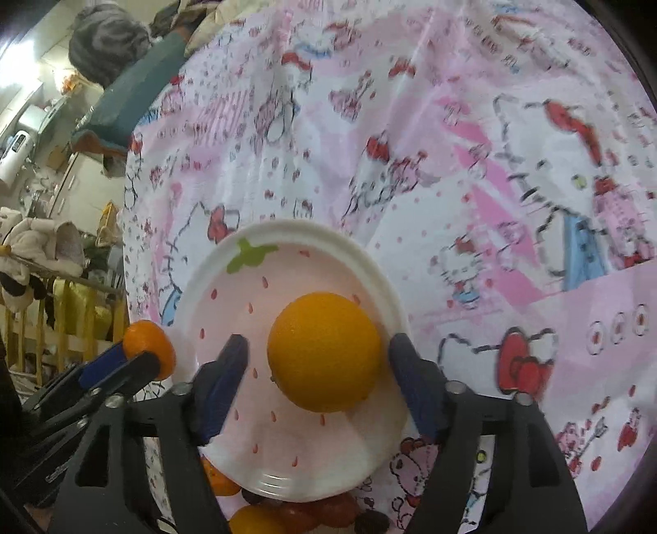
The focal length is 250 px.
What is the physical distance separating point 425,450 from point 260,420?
121mm

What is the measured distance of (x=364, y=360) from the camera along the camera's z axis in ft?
0.356

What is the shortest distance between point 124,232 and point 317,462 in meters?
0.431

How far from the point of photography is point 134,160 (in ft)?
1.000

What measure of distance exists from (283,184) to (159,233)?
173mm

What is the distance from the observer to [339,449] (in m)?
0.128

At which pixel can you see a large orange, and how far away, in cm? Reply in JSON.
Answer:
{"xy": [324, 351], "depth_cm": 10.6}

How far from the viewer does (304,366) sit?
4.21 inches

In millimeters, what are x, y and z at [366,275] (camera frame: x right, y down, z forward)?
(26, 1, 137)

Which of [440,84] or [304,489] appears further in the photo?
[440,84]

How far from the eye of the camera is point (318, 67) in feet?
0.707

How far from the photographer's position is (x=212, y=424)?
6.8 cm

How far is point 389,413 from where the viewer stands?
0.114 m

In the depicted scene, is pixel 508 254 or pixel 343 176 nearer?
pixel 508 254

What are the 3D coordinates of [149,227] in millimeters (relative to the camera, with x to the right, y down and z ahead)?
(-227, -62, 281)

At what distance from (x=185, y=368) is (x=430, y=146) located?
26.3cm

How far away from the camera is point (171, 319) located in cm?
21.6

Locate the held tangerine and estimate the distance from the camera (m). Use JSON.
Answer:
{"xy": [148, 345], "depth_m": 0.130}

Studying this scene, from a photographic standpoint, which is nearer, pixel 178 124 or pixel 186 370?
pixel 186 370
